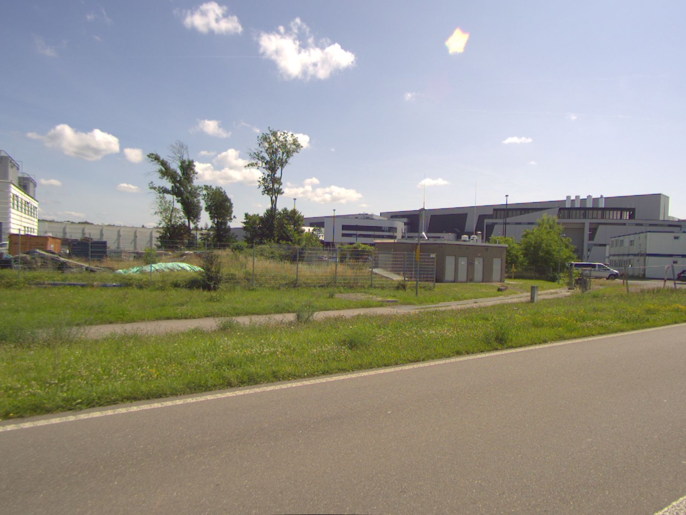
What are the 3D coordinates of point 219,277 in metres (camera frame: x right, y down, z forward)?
(-6.24, 0.98, 21.02)

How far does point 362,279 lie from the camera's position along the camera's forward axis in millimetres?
25843

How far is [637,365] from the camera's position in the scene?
6.52m

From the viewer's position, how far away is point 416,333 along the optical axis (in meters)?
8.00

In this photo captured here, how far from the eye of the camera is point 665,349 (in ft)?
25.5

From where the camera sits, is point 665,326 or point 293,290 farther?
point 293,290

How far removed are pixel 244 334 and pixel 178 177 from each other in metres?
67.6

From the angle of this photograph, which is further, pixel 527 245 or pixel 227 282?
pixel 527 245

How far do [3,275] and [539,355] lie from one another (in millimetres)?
19357

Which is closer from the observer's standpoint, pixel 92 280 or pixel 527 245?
pixel 92 280

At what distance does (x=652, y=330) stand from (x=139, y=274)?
63.3ft

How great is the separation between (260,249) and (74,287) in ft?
100.0

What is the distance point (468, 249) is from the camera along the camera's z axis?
3704 cm

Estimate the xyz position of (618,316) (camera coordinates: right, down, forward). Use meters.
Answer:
(7.02, 1.45, 11.12)

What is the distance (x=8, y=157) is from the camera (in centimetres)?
5299

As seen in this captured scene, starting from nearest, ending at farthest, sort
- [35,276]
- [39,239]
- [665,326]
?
1. [665,326]
2. [35,276]
3. [39,239]

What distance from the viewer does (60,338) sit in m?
9.04

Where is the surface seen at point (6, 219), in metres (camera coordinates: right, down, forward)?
(-43.09, -4.67, 52.06)

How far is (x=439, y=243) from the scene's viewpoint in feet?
117

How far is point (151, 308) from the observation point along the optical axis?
571 inches

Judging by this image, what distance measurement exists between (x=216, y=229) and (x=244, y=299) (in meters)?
60.3

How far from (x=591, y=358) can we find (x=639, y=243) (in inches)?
2299

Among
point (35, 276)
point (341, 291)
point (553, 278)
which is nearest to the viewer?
point (35, 276)
